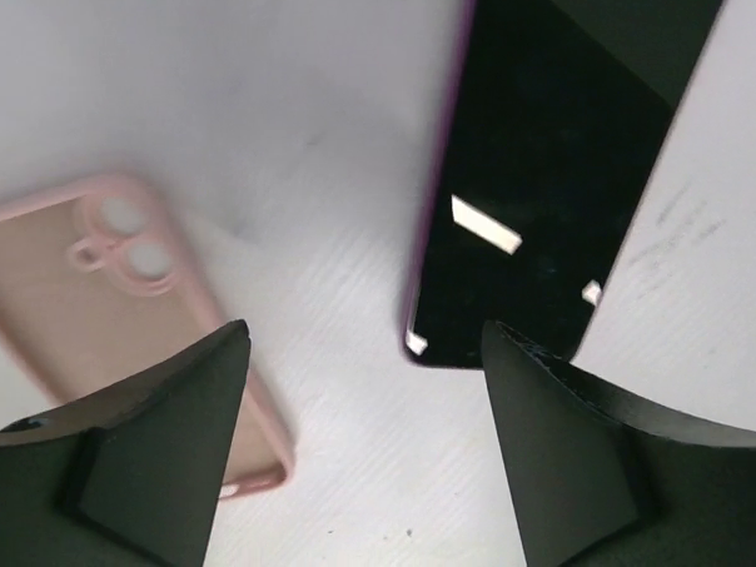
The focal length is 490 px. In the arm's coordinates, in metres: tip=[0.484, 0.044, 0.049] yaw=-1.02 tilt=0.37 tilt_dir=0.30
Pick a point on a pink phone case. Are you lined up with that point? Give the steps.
Pink phone case: at (56, 286)
Spot straight below the gripper: (356, 273)
Offset right in the image ≈ -0.108 m
Offset up in the image ≈ 0.000 m
Image right, in the arm's axes = (cos(yaw), sin(yaw)) = (cos(-1.02), sin(-1.02)) = (0.523, -0.852)
Image up, in the arm's axes = (-sin(yaw), cos(yaw)) = (0.852, 0.523)
Move = offset right * image right + offset up * image up = -0.108 * (0.523, -0.852) + 0.000 * (0.852, 0.523) = (-0.056, 0.092) m
New position = tip + move = (0.484, 0.044) + (-0.056, 0.092) = (0.428, 0.136) m
Length of the move = sqrt((-0.056)^2 + 0.092^2) = 0.108 m
Lined up (within 0.02 m)? 0.108 >= 0.02, so no
